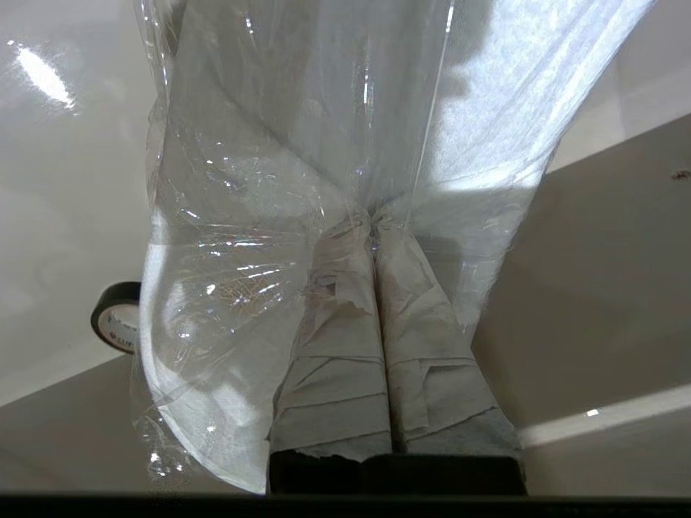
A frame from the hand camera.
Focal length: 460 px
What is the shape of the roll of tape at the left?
Round, like a ring
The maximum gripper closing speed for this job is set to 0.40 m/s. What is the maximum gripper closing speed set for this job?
0.40 m/s
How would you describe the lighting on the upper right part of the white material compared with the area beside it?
Brightly lit, with shadows beside it
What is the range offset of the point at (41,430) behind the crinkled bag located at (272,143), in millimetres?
216 mm
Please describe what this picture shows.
Two gripper fingers wrapped in pale tape are positioned at a clear, crinkled plastic wrapping around white material, with a dark roll of tape lying to the left on a glossy, light surface.
